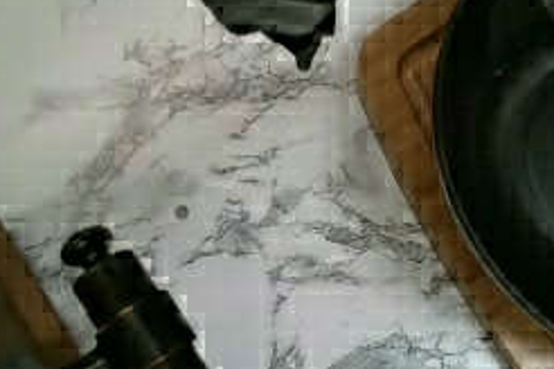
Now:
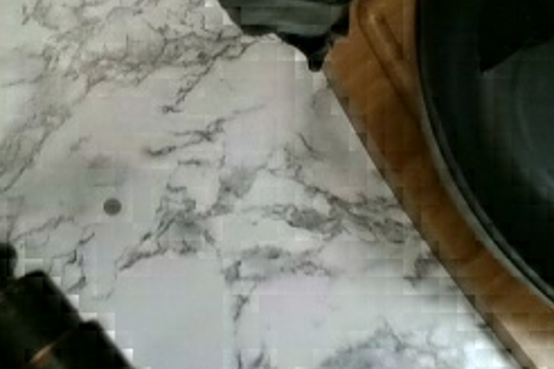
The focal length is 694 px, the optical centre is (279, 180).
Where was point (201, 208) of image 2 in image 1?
[254, 219]
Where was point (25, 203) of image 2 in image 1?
[113, 204]
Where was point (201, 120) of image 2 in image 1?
[260, 147]
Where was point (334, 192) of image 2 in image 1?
[366, 215]
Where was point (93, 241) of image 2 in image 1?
[164, 239]
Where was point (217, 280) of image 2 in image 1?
[262, 279]
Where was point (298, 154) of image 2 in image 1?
[338, 181]
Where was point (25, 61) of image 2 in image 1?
[123, 90]
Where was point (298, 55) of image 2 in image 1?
[345, 98]
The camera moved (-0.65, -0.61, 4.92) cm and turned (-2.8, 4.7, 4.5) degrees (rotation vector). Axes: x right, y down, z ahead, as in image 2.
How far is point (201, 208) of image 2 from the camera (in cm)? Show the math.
Match in image 1: (254, 219)
Lens distortion: small
Without the rotation = (254, 219) rotated by (2.8, -4.7, -4.5) degrees = (199, 189)
Disparity in y = 189 - 208 = -19 px
Pixels from centre = 189 - 180 = 9 px
Depth = (focal length * move down - pixels from centre * move ahead) / disparity = (694 * (-0.61) - 9 * 4.92) / (-19) = (-423.34 - 44.28) / (-19) = -467.62 / (-19) = 24.6 cm
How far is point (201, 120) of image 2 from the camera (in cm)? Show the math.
Match in image 1: (260, 147)
Lens distortion: small
Without the rotation = (260, 147) rotated by (2.8, -4.7, -4.5) degrees = (199, 116)
Disparity in y = 116 - 120 = -4 px, too small to triangulate
Estimated depth ≈ 25.5 cm
